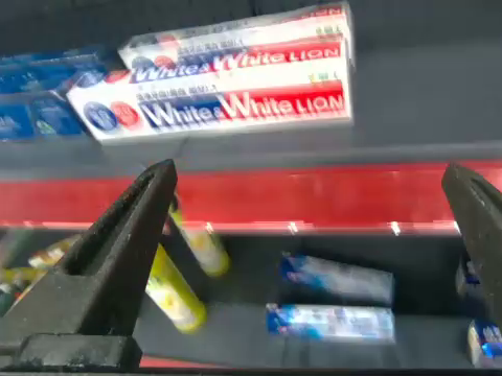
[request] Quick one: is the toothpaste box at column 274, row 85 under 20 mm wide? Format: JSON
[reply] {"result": false}
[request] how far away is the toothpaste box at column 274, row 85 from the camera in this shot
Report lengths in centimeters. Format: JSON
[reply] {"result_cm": 22.3}
